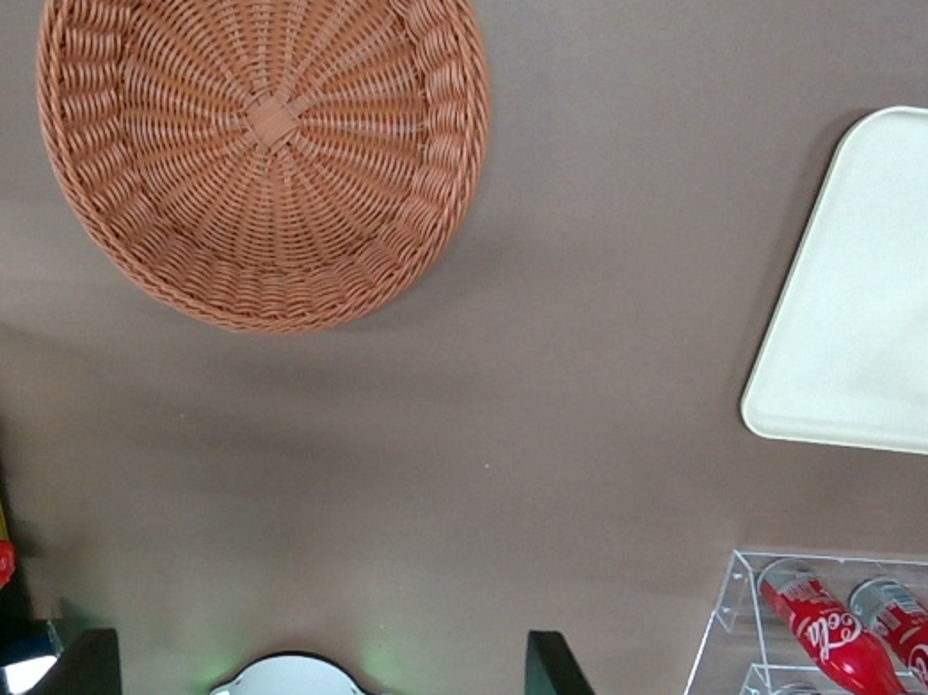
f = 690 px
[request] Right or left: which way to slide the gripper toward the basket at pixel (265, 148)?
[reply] left
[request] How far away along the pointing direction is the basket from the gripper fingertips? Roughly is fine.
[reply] about 0.37 m
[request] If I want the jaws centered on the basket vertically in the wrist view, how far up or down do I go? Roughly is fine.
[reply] up 0.19 m
